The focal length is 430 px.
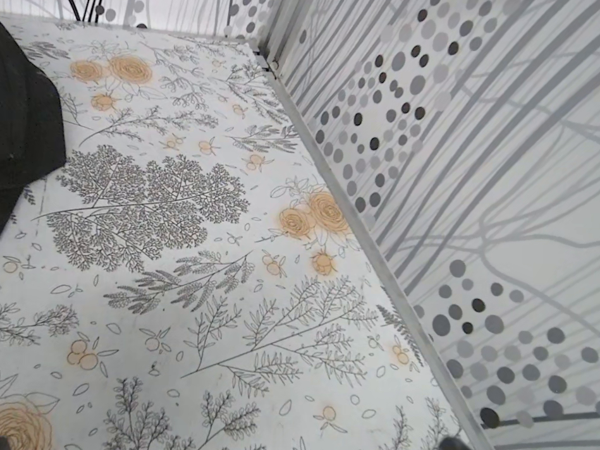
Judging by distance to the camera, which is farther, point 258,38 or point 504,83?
point 258,38

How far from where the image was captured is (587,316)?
0.325 metres

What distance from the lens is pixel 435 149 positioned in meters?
0.402

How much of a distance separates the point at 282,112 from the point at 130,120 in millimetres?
163

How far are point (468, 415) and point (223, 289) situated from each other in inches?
8.20

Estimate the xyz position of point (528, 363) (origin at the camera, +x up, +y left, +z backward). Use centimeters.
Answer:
(-9.5, -16.4, -35.4)

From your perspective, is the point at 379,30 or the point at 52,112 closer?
the point at 52,112

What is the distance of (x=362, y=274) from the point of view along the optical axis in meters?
0.363

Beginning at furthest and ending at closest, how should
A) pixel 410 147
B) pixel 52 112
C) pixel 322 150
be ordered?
pixel 322 150
pixel 410 147
pixel 52 112

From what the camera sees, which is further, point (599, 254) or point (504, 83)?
point (504, 83)

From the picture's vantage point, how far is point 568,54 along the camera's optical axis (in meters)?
0.322

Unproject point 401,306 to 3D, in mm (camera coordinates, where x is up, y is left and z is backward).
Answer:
(-64, -81, -385)

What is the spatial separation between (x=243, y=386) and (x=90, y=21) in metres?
0.383

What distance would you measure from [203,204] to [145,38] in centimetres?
20.3

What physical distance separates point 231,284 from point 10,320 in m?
0.141

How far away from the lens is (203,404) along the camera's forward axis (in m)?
0.244

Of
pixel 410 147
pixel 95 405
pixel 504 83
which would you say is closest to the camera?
pixel 95 405

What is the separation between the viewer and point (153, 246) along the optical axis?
28.6 centimetres

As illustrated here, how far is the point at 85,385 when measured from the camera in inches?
8.53

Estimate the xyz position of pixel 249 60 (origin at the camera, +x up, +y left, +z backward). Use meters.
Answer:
(0.173, 0.061, -0.475)

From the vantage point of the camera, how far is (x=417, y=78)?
41.0 cm

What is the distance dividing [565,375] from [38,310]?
354mm

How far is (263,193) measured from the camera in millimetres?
365
